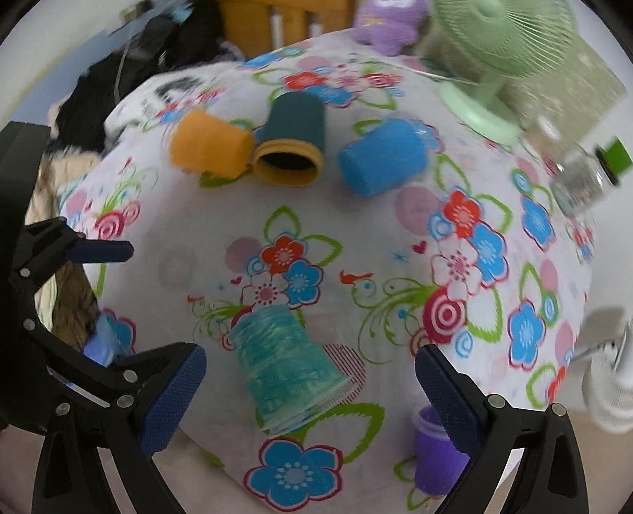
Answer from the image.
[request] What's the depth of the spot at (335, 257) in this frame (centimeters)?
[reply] 23.8 centimeters
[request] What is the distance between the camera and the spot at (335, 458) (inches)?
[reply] 6.9 inches
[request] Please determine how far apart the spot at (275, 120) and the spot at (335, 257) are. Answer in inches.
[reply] 5.9 inches
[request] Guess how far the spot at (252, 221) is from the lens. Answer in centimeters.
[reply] 24.6 centimeters
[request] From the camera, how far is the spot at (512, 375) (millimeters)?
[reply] 203 millimeters
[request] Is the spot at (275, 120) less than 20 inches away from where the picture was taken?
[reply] Yes
